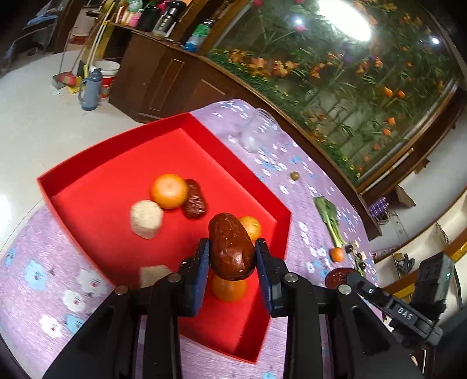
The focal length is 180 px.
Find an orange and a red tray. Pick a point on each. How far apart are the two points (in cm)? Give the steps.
Orange: at (168, 191), depth ≈ 16.3 cm
Red tray: at (96, 163), depth ≈ 14.1 cm
Gap in the image plane ≈ 8.2 cm
Depth gap = 16.3 - 14.1 = 2.2 cm
Distance = √(gap in the image plane² + depth gap²) = √(8.2² + 2.2²) = 8.5 cm
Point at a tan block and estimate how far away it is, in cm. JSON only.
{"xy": [153, 274], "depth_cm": 11.3}
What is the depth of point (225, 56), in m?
1.058
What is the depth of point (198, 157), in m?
0.262
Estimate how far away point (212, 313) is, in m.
0.146
